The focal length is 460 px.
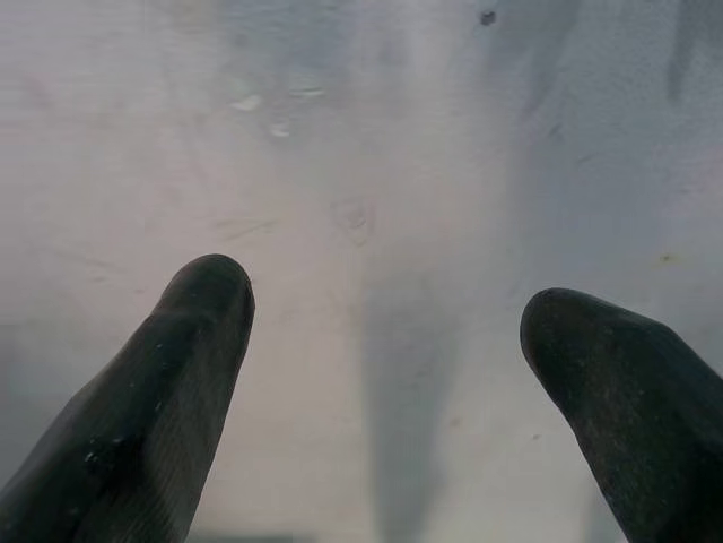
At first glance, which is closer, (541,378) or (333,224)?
(541,378)

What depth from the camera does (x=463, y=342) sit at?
42.7cm

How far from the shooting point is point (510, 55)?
280mm

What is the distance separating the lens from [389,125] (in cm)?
30.5

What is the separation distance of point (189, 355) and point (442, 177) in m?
0.285

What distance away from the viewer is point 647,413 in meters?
0.066

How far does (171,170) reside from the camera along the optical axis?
321 millimetres

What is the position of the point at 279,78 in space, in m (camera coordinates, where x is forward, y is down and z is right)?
(0.285, -0.118, -0.053)

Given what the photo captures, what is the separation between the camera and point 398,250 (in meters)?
0.366

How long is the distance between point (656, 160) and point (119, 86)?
0.364m

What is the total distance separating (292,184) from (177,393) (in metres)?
0.278

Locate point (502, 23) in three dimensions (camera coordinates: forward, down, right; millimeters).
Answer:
(270, -145, 81)

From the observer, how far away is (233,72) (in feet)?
0.927

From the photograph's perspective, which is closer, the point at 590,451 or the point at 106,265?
the point at 590,451

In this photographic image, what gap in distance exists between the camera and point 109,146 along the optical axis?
30.9 cm

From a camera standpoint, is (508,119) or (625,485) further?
(508,119)

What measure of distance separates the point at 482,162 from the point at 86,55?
0.260 meters

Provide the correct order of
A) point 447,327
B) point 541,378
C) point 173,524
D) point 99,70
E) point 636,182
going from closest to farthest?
point 173,524 → point 541,378 → point 99,70 → point 636,182 → point 447,327

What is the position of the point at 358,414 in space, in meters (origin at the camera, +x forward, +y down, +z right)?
(0.486, 0.153, -0.006)

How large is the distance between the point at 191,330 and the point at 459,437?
1.623 ft

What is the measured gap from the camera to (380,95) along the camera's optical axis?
0.961 ft

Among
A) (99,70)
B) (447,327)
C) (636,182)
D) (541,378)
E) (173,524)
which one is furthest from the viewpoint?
(447,327)

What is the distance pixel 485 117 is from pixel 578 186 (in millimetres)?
93
